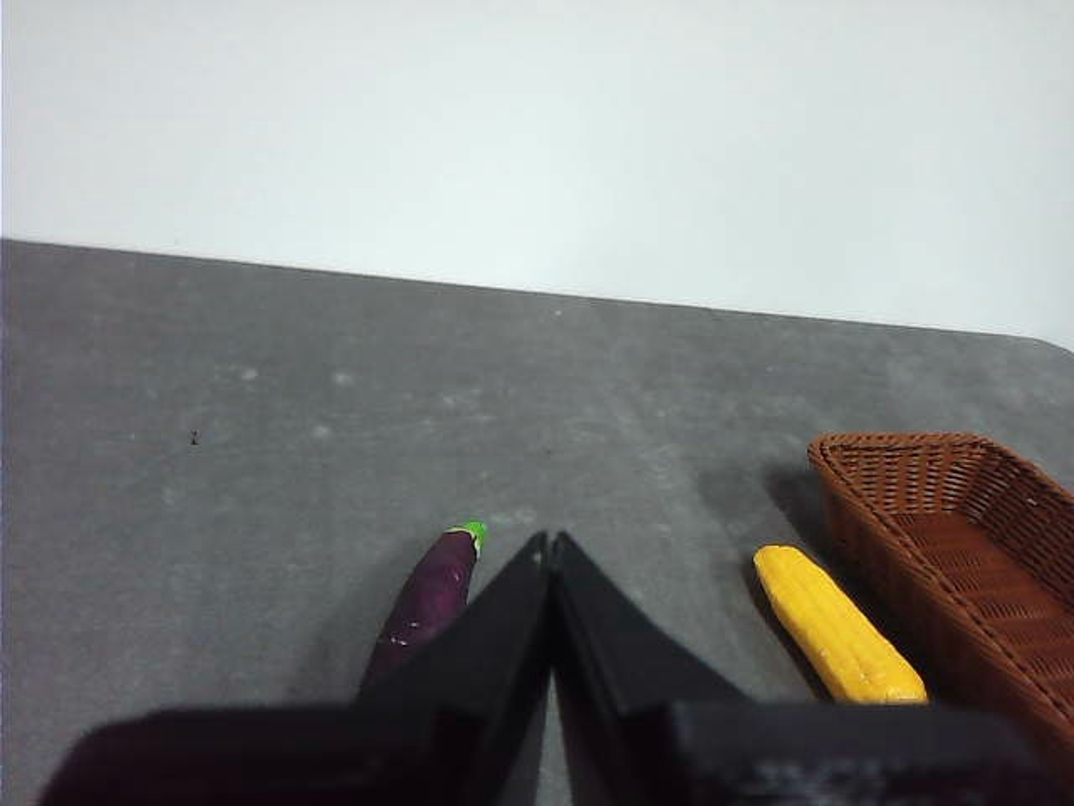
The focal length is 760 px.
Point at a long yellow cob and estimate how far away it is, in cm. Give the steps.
Location: (856, 662)
Opposite edges: (807, 657), (858, 611)
Span in the image = sqrt((858 - 807)^2 + (657 - 611)^2) = 69 px
Real span: about 3.7 cm
Depth = focal length * real span / span in the image = 760 * 3.7 / 69 = 40.8 cm
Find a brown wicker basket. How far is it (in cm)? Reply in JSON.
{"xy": [948, 521], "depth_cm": 57.3}
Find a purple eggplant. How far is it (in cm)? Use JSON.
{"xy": [430, 600], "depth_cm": 36.5}
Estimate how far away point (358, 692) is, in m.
0.349
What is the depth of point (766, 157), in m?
0.769
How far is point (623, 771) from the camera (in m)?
0.073
